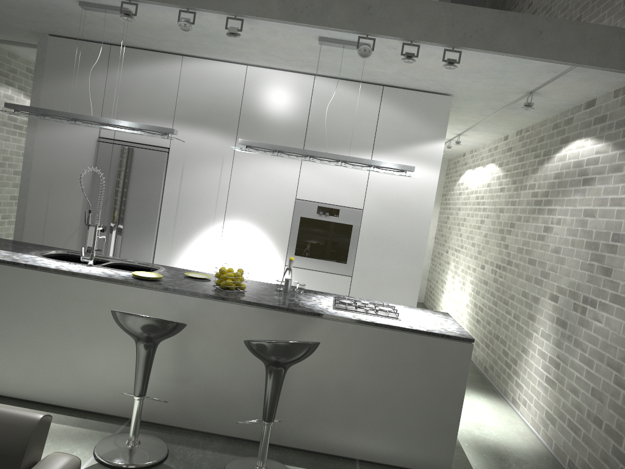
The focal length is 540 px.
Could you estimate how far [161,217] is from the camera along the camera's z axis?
5.64m

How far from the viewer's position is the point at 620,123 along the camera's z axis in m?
4.20

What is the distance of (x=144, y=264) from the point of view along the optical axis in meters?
4.56

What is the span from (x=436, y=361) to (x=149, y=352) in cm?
188

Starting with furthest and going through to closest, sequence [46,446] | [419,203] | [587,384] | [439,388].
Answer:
1. [419,203]
2. [587,384]
3. [439,388]
4. [46,446]

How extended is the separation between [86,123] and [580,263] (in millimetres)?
4256

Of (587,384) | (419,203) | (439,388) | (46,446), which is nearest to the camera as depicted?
(46,446)

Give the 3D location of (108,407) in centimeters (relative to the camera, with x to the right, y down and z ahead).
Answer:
(-143, 121, 380)

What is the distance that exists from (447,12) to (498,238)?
360 cm

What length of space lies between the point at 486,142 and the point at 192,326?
5.91 metres

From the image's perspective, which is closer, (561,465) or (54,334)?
(54,334)

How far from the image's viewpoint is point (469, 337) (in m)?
3.68

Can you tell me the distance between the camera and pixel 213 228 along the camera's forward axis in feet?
18.4

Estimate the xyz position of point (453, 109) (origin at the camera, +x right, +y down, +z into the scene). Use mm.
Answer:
(1603, -1416, 6142)

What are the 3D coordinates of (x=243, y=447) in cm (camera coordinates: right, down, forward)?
(-47, 145, 368)

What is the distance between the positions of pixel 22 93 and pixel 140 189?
82.7 inches

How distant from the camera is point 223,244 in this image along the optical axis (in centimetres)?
563

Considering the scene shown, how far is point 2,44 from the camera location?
628 centimetres

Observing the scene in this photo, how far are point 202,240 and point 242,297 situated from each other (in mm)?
1988

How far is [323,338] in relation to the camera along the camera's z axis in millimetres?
3702

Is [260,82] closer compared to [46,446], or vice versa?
[46,446]

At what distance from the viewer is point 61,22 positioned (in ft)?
16.6

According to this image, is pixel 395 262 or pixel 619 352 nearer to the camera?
pixel 619 352
